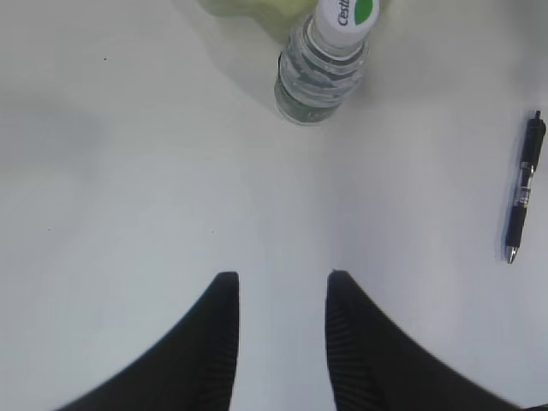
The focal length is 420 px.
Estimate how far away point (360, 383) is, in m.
0.081
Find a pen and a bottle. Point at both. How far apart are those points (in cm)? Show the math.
Pen: at (535, 133), depth ≈ 39.9 cm
Bottle: at (324, 55), depth ≈ 25.2 cm
Gap in the image plane ≈ 21.7 cm
Depth gap = 39.9 - 25.2 = 14.7 cm
Straight-line distance = √(gap in the image plane² + depth gap²) = √(21.7² + 14.7²) = 26.2 cm
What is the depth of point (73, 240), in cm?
38.3
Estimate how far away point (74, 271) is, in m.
0.382
